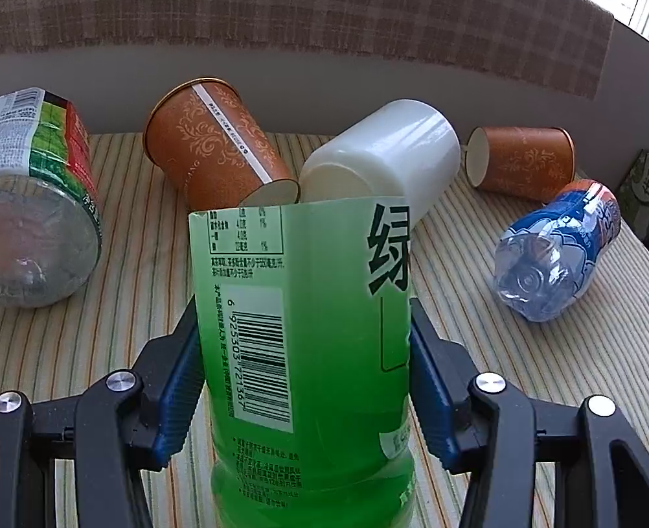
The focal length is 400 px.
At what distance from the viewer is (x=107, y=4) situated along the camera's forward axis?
22.1 cm

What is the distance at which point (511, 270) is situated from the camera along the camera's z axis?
0.733 ft

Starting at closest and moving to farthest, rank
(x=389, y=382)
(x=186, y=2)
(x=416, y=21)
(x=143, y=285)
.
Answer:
(x=389, y=382) < (x=143, y=285) < (x=186, y=2) < (x=416, y=21)

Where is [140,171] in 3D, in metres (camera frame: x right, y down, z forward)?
(-0.125, -0.060, 0.246)

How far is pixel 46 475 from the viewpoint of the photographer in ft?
0.205

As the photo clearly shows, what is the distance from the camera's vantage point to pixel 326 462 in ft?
0.282

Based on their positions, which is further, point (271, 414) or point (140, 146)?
point (140, 146)

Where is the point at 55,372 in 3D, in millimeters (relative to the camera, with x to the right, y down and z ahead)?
(-121, 55, 149)

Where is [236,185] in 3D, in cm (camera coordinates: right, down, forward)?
(-4.3, -3.8, 18.8)

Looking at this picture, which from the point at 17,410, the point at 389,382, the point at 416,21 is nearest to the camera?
the point at 17,410

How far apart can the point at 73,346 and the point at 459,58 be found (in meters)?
0.394

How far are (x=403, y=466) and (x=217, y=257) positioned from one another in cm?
7.5

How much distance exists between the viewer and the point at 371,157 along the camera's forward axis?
19.4cm

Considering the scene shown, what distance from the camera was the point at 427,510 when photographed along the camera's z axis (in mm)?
149

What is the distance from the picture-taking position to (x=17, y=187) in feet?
0.391

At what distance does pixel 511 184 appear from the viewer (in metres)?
0.295

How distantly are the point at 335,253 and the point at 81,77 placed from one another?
308mm

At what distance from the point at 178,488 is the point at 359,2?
0.347 meters

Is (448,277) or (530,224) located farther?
(448,277)

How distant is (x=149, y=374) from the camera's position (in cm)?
8.2

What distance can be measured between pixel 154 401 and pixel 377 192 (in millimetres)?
149

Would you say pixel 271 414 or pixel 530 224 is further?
pixel 530 224

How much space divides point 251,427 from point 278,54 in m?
0.298
